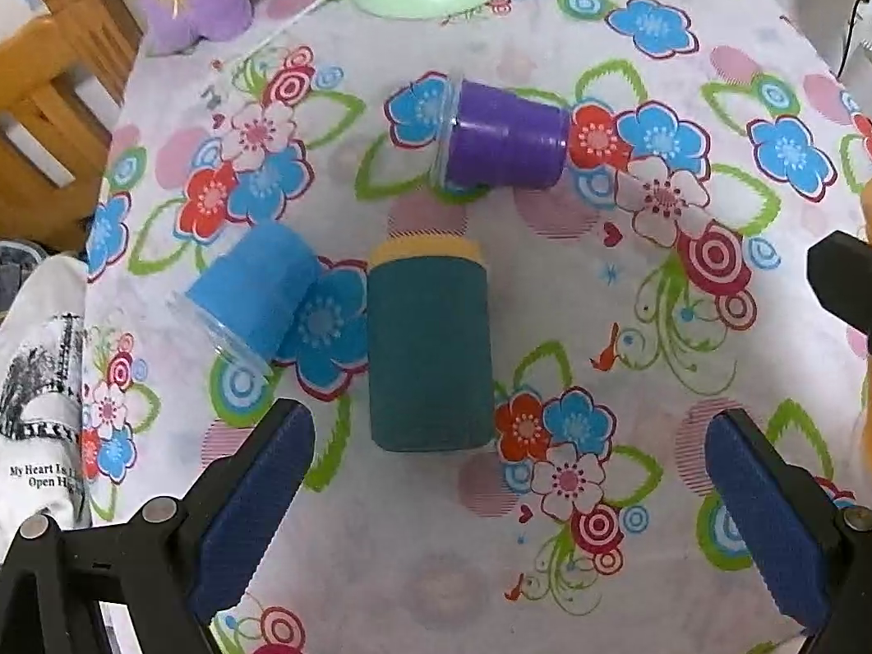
As the image shows it, is the purple cup near x=499, y=136 left or right of the blue cup near x=247, y=297?
=> Right
Is the blue cup near x=247, y=297 located up or down from the purple cup near x=499, y=136, as seen in the picture?
=> Down
Quick check: is the purple cup near x=499, y=136 more than 0.1 m wide? Answer yes or no.
=> No
